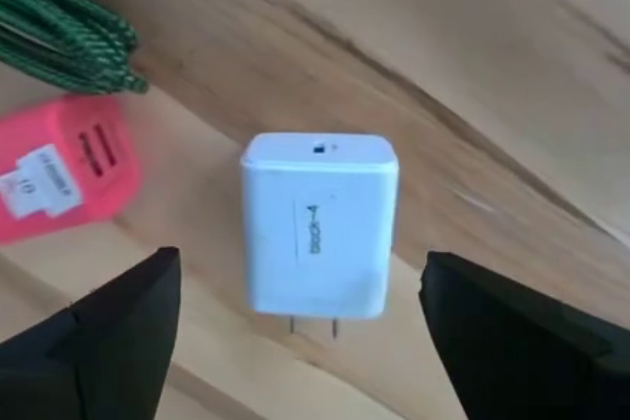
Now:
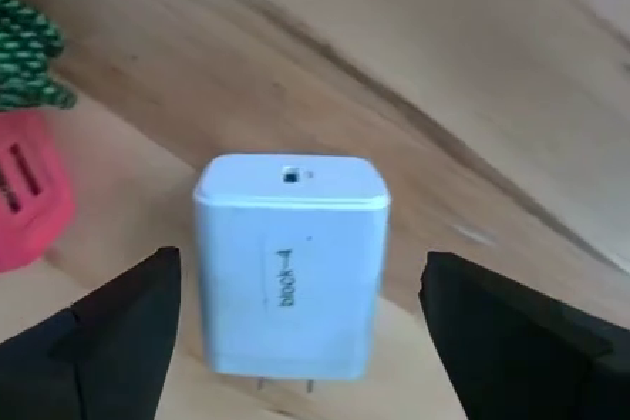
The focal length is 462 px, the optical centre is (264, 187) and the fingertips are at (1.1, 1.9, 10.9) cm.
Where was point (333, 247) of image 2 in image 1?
[352, 203]
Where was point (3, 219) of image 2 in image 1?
[91, 181]
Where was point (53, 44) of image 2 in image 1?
[131, 43]
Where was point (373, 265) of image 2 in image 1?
[386, 219]
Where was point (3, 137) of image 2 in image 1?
[90, 118]
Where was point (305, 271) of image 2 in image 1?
[329, 223]
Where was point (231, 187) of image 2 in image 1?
[270, 155]
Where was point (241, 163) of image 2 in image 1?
[278, 138]
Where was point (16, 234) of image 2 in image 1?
[100, 192]
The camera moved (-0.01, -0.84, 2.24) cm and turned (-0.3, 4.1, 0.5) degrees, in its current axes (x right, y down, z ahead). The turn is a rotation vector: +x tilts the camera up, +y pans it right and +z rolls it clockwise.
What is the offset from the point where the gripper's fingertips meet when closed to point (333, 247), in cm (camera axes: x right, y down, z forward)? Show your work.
Same point in image 1: (352, 203)
Lens distortion: small
Without the rotation = (352, 203) rotated by (0.3, -4.1, -0.5) degrees = (318, 200)
Disparity in y = 200 - 247 = -47 px
Pixels from centre = 200 - 187 = 13 px
Depth = (focal length * move down - pixels from centre * move ahead) / disparity = (462 * (-0.84) - 13 * 2.24) / (-47) = (-388.08 - 29.12) / (-47) = -417.2 / (-47) = 8.9 cm
Right of the camera = (x - centre x) * depth / focal length = (333 - 264) * 8.9 / 462 = 1.3 cm
Down from the camera = (y - centre y) * depth / focal length = (247 - 187) * 8.9 / 462 = 1.2 cm
Offset = (right, down, depth) - fingertips = (1.3, 1.2, 8.9) - (1.1, 1.9, 10.9) = (0.2, -0.7, -2.0) cm
Is that point where the fingertips would close? maybe
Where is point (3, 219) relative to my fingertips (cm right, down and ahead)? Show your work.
Same point in image 1: (91, 181)
Lens distortion: small
Without the rotation = (91, 181) rotated by (0.3, -4.1, -0.5) degrees = (52, 180)
Disparity in x = 52 - 3 = 49 px
Pixels from centre = 52 - 264 = -212 px
Depth = (focal length * move right - pixels from centre * move ahead) / disparity = (462 * (-0.01) - (-212) * 2.24) / 49 = (-4.62 - (-474.88)) / 49 = 470.26 / 49 = 9.6 cm
Right of the camera = (x - centre x) * depth / focal length = (3 - 264) * 9.6 / 462 = -5.4 cm
Down from the camera = (y - centre y) * depth / focal length = (219 - 187) * 9.6 / 462 = 0.7 cm
Offset = (right, down, depth) - fingertips = (-5.4, 0.7, 9.6) - (1.1, 1.9, 10.9) = (-6.5, -1.2, -1.3) cm
Is that point where the fingertips would close? no
